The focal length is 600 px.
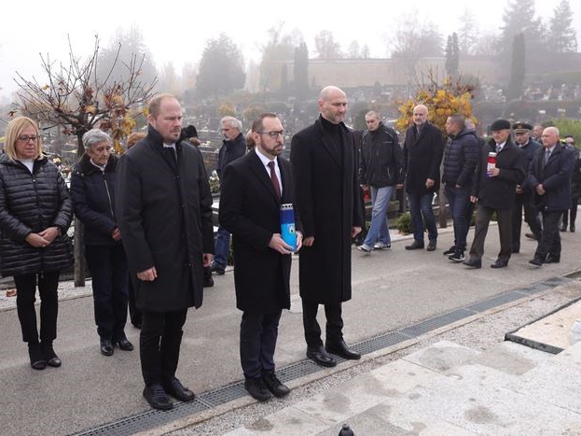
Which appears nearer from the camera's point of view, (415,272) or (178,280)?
(178,280)

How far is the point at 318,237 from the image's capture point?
4495 mm

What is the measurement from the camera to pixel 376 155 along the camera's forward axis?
8366mm

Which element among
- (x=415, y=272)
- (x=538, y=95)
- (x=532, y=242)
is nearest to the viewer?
(x=415, y=272)

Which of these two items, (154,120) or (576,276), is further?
(576,276)

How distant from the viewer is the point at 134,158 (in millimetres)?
3620

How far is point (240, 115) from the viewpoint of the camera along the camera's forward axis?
54.9 m

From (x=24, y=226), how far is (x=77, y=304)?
187cm

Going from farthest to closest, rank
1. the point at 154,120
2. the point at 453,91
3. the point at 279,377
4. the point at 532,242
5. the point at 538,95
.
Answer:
the point at 538,95 → the point at 453,91 → the point at 532,242 → the point at 279,377 → the point at 154,120

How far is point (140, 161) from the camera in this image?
3.62 m

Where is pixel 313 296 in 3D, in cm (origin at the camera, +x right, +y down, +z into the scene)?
(17, 59, 453)

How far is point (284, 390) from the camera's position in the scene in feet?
13.1

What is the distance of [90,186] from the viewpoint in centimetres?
473

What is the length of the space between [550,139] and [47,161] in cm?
645

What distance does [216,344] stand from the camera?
493 centimetres

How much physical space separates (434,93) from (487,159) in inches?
211

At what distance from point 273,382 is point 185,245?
111 centimetres

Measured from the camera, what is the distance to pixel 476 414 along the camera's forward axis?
331 centimetres

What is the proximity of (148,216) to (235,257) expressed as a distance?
0.67 meters

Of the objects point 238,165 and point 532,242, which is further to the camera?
point 532,242

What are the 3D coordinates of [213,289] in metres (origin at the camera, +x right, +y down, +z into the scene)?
(-0.84, 0.78, 6.53)

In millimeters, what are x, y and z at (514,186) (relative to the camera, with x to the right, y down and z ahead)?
(2847, -403, 7729)

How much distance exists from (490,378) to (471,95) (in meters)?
9.27
